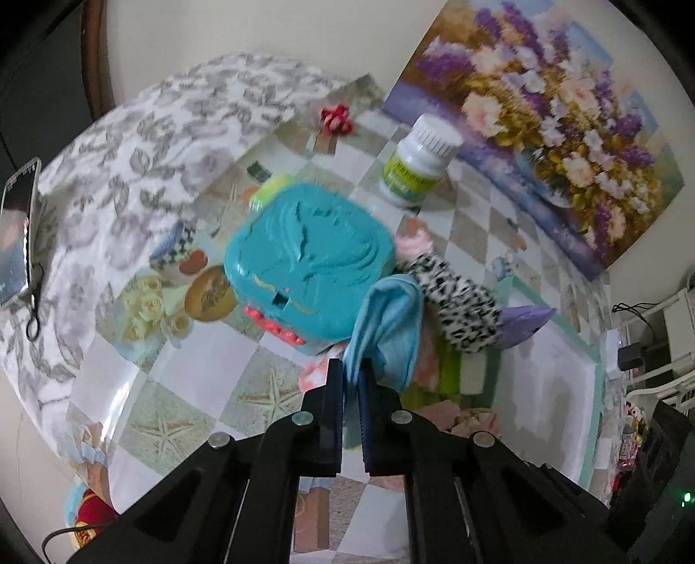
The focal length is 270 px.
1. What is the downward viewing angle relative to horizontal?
Roughly 59 degrees.
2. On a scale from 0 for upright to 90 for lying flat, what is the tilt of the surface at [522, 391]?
Roughly 89 degrees.
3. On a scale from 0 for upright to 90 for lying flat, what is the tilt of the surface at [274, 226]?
Roughly 81 degrees.
